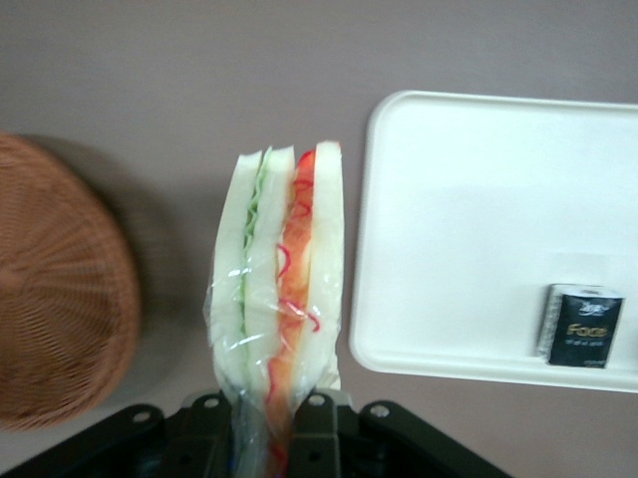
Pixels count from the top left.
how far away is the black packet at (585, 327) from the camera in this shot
352 millimeters

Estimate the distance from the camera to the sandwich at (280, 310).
129 millimeters

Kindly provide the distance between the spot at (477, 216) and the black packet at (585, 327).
143 millimeters

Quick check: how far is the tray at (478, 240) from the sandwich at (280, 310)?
278 millimeters

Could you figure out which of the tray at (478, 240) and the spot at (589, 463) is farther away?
The spot at (589, 463)

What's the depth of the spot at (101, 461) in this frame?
87 millimeters

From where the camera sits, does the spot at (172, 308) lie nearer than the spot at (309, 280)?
No

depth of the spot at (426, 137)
337 millimeters

